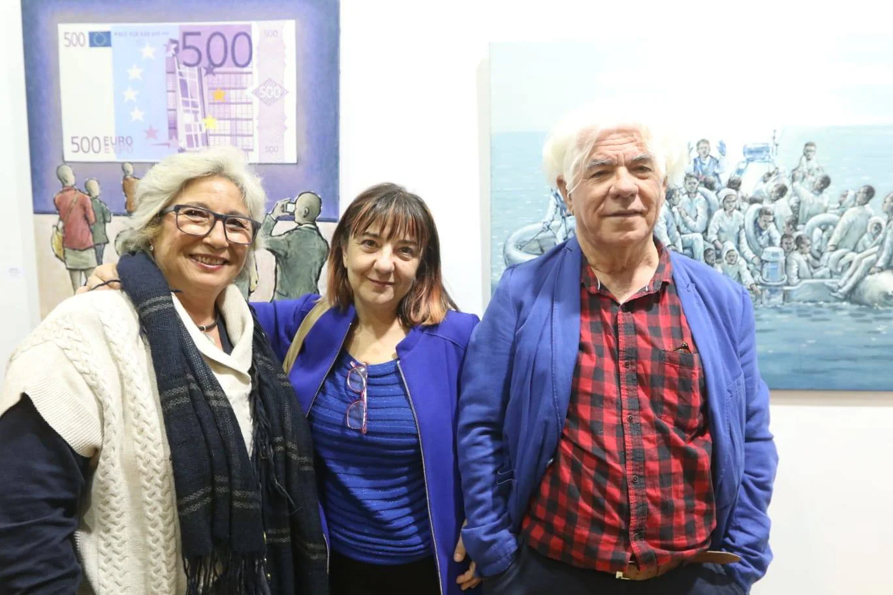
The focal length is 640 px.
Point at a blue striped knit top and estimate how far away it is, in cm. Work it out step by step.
Pixel: (371, 469)
Edges: (344, 350), (388, 564)
Apparent span = sqrt((388 - 344)^2 + (564 - 350)^2) = 218 px
Actual span ≈ 34.8 cm
Distance from the camera = focal length * actual span / apparent span = 640 * 34.8 / 218 = 102.2 cm
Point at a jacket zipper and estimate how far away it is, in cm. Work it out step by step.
Pixel: (308, 414)
Edges: (326, 573), (351, 323)
Apparent span = sqrt((351 - 326)^2 + (573 - 323)^2) = 251 px
Actual span ≈ 39.8 cm
Distance from the camera = focal length * actual span / apparent span = 640 * 39.8 / 251 = 101.5 cm
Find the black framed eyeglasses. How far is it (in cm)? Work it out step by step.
Pixel: (210, 220)
Edges: (158, 213), (256, 232)
Apparent span = sqrt((256 - 158)^2 + (232 - 213)^2) = 100 px
Actual span ≈ 14.3 cm
Distance from the camera = focal length * actual span / apparent span = 640 * 14.3 / 100 = 91.5 cm
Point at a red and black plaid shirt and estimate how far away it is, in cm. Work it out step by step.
Pixel: (628, 438)
Edges: (613, 572), (658, 245)
Apparent span = sqrt((658 - 613)^2 + (572 - 245)^2) = 330 px
Actual span ≈ 46.2 cm
Distance from the camera = focal length * actual span / apparent span = 640 * 46.2 / 330 = 89.6 cm
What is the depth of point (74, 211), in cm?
129.4
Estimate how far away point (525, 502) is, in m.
0.944
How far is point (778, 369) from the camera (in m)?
1.208
